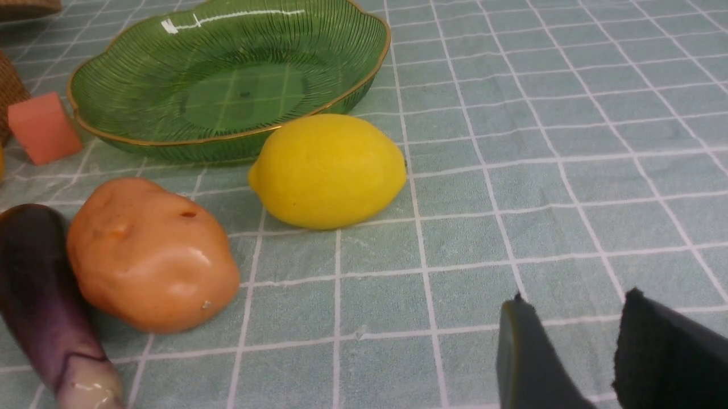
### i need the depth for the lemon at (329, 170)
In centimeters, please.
27.4 centimeters

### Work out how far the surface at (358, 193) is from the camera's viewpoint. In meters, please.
0.283 meters

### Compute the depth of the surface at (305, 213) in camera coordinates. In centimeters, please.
28.9 centimeters

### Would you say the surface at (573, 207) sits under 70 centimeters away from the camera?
yes

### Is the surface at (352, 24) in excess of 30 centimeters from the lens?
yes

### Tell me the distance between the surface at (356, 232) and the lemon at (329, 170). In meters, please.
0.050 meters

